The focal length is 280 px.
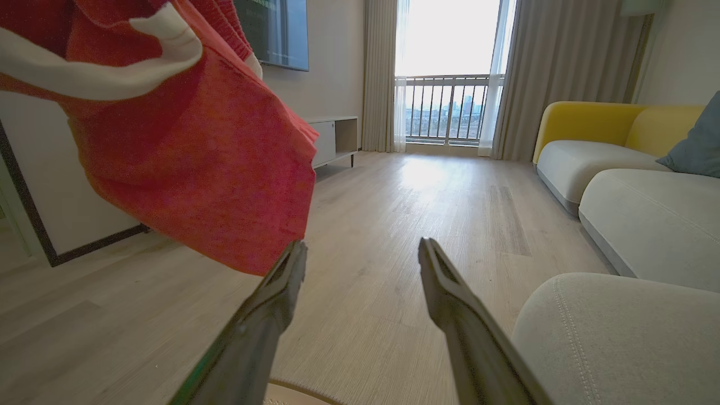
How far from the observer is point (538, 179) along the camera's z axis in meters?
2.342

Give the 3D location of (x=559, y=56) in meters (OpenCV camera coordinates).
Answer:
(2.079, -1.518, 2.831)

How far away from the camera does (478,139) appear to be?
3413 mm

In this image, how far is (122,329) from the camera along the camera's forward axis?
800mm

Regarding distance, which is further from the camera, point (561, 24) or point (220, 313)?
point (561, 24)

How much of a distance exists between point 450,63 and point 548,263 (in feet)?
9.382

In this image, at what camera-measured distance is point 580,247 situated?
49.07 inches

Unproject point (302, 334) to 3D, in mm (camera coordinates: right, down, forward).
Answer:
(-159, 371, 782)

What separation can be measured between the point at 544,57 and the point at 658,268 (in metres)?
2.932

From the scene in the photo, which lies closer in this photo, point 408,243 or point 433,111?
point 408,243

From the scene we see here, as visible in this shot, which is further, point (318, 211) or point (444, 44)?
point (444, 44)

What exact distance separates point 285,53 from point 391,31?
1.730m

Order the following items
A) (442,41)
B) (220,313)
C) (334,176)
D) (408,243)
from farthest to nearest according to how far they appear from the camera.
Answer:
(442,41) > (334,176) > (408,243) > (220,313)

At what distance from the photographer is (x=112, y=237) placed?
1283 mm

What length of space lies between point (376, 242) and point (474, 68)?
9.454 feet

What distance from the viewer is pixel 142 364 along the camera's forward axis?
688 mm

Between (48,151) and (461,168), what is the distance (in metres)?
2.775

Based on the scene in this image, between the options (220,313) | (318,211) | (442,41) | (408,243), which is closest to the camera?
(220,313)

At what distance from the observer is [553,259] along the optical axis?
1.154m

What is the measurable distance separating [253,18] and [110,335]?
175.6cm

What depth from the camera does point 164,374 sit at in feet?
2.175

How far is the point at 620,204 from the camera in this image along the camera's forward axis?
1.044 metres

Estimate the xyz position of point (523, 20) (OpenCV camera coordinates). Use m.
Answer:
(1.719, -1.907, 2.855)
